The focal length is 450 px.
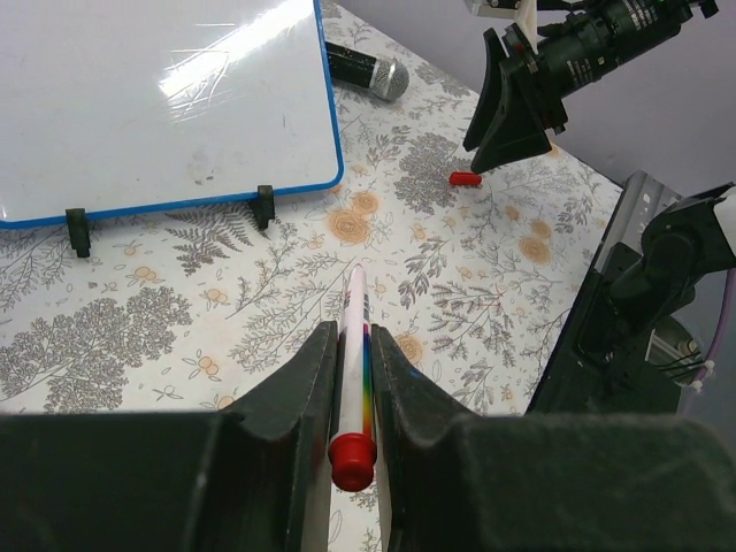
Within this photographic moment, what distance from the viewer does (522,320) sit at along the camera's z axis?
45.0cm

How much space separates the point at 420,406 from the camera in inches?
3.15

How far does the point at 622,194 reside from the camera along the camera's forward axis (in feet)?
2.088

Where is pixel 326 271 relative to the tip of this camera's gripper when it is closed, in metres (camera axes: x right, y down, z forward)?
(-0.029, -0.026, 0.267)

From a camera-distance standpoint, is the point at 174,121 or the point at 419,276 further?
the point at 419,276

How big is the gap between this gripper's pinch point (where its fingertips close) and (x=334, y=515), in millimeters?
211

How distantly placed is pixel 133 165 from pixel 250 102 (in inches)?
4.52

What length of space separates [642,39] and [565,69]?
2.47 inches

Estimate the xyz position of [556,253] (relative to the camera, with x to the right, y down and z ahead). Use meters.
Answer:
(0.229, -0.031, 0.521)

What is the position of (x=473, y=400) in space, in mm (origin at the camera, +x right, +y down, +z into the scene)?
(97, 103, 384)

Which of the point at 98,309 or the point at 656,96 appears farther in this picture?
the point at 656,96

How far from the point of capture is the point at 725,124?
1.922 ft

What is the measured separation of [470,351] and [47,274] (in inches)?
13.99

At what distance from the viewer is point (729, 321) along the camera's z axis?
21.28 inches

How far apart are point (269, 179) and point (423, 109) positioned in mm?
295

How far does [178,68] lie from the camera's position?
37.9 centimetres

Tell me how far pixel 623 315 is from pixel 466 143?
9.82 inches

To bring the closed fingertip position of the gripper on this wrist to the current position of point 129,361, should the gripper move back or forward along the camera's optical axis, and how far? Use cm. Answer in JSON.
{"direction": "forward", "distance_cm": 17.5}

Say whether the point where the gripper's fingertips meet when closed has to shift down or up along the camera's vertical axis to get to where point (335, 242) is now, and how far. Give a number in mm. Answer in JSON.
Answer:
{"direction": "up", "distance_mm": 55}

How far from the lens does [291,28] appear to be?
0.416 m

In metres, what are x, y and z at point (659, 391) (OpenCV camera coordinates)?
(0.301, 0.112, 0.447)

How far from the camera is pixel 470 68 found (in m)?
0.710

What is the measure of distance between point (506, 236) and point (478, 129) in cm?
12.3

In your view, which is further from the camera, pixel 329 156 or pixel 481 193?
pixel 481 193

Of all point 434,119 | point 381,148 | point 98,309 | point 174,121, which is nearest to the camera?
point 98,309

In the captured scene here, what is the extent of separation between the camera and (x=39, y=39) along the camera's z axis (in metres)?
0.337

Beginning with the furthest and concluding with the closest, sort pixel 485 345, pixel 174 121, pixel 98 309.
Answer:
pixel 485 345 > pixel 174 121 > pixel 98 309
